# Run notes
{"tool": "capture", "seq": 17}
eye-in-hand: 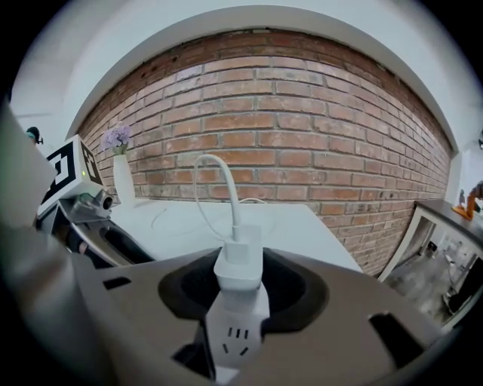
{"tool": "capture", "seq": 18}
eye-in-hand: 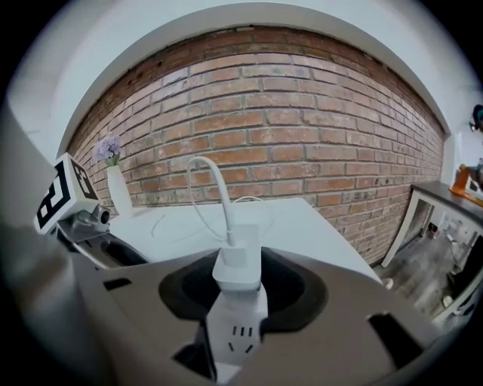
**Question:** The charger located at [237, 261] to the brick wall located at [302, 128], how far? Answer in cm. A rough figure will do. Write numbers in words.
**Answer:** Forty-one centimetres

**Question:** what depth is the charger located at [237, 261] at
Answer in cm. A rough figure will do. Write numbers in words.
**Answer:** Eight centimetres

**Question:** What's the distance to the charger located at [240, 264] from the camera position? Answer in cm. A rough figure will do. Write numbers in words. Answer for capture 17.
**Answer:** Eight centimetres

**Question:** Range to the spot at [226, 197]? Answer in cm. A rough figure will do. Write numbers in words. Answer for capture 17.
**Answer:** Forty-one centimetres

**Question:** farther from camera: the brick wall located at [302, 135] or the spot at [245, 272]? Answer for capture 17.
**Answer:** The brick wall located at [302, 135]

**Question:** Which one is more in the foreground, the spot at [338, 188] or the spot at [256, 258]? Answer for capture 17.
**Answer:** The spot at [256, 258]

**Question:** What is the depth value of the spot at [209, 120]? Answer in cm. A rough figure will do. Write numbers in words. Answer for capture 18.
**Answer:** Thirty-three centimetres

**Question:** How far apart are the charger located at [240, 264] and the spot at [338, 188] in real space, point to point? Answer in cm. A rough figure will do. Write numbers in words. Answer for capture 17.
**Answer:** Forty-six centimetres

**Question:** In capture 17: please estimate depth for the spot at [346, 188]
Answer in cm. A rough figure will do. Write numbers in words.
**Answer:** Thirty-five centimetres

